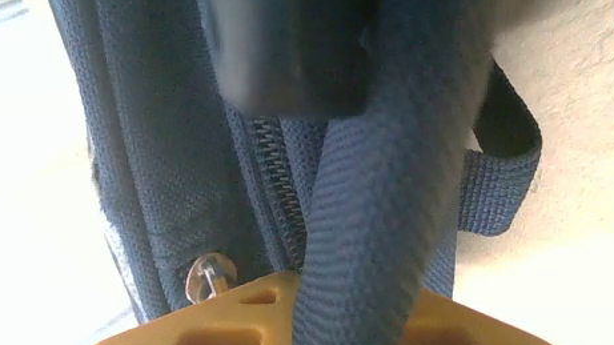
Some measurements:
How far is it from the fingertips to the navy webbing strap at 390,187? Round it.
about 0.05 meters

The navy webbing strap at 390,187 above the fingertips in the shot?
yes

